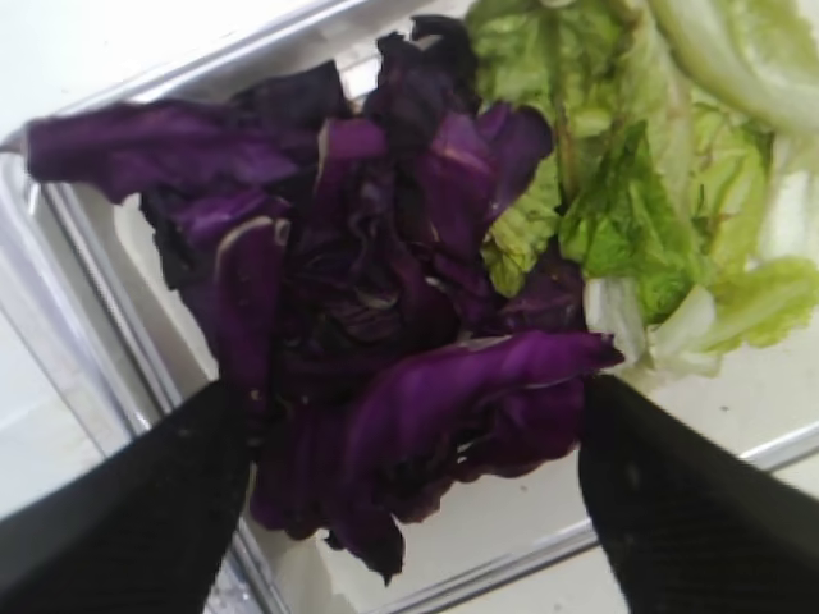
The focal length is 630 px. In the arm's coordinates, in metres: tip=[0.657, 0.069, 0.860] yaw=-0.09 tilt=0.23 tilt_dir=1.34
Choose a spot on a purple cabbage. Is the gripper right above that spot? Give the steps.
Purple cabbage: pixel (383, 294)
Going straight down, the gripper lands at: (408, 365)
Offset right in the picture: about -0.006 m
Offset up in the picture: about 0.018 m
Picture right, in the arm's axes = (cos(yaw), sin(yaw)) = (cos(-0.09), sin(-0.09)) = (0.996, -0.090)
Picture up, in the arm's axes = (-sin(yaw), cos(yaw)) = (0.090, 0.996)
Move = offset right * picture right + offset up * picture up = -0.006 * (0.996, -0.090) + 0.018 * (0.090, 0.996) = (-0.004, 0.018) m
Goal = tip + move = (0.657, 0.069) + (-0.004, 0.018) = (0.653, 0.087) m
Length of the move = sqrt((-0.004)^2 + 0.018^2) = 0.018 m
Lined up (within 0.02 m)? 0.018 < 0.02, so yes
